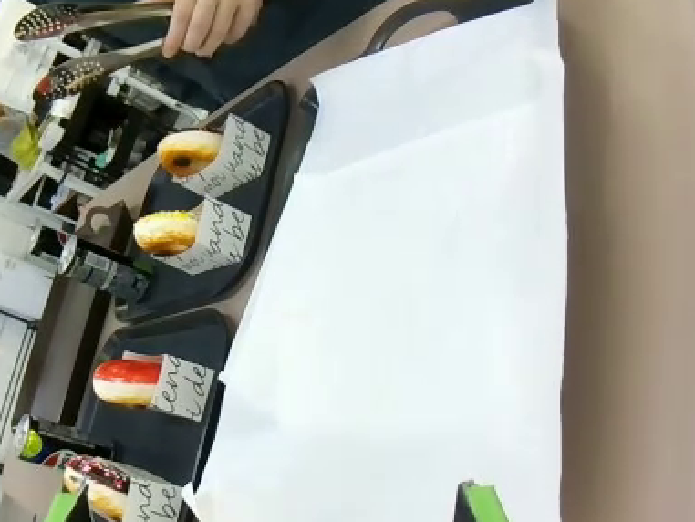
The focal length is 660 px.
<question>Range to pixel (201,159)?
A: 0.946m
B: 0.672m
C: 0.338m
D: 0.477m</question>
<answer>B</answer>
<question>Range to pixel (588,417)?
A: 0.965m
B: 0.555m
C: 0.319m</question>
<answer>C</answer>
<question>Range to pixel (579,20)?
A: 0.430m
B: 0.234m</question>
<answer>A</answer>
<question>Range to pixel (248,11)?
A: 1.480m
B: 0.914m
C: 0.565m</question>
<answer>C</answer>
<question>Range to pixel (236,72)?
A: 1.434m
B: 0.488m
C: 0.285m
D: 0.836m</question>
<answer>D</answer>
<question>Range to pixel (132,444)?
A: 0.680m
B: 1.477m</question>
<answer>A</answer>
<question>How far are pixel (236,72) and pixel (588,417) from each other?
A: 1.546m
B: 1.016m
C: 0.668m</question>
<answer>C</answer>
